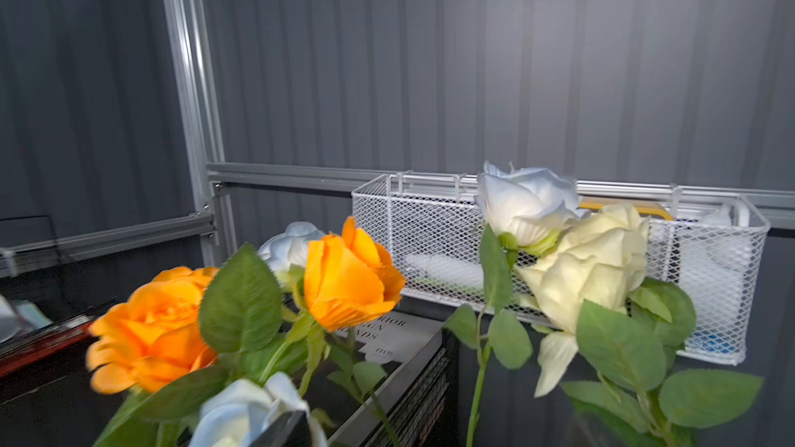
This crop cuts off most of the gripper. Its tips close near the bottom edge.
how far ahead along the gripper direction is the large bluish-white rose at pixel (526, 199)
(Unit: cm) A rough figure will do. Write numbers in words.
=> Fourteen centimetres.
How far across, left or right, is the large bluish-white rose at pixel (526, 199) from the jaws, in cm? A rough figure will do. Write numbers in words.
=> Five centimetres to the right.
